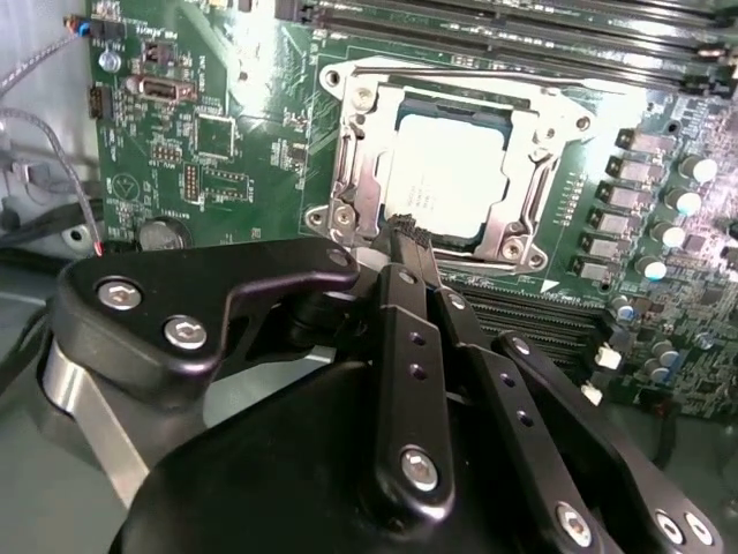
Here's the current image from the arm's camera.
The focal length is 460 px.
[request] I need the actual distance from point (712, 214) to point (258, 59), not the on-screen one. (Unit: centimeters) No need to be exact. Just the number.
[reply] 18
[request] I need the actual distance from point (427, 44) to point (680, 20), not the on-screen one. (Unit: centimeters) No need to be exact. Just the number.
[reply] 8
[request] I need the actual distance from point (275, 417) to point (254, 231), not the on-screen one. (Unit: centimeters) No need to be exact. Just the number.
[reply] 14
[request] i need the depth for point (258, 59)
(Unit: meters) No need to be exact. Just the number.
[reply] 0.17
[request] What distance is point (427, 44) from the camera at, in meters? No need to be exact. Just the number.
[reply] 0.16
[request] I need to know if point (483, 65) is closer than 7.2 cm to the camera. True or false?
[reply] False
